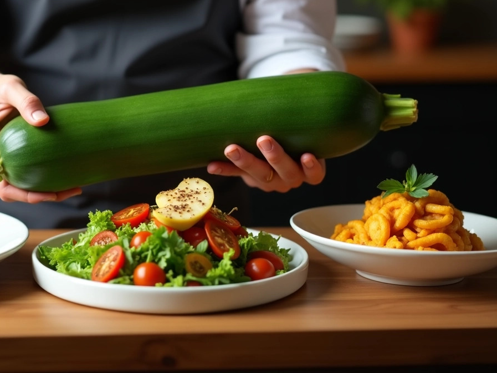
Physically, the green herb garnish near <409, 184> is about 6.2 centimetres in length.
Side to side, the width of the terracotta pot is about 12.3 centimetres.
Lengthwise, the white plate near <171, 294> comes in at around 24.4 centimetres.
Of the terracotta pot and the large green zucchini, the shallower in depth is the large green zucchini.
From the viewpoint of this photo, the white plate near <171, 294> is 104.3 centimetres away.
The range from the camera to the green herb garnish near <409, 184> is 117.4 centimetres.
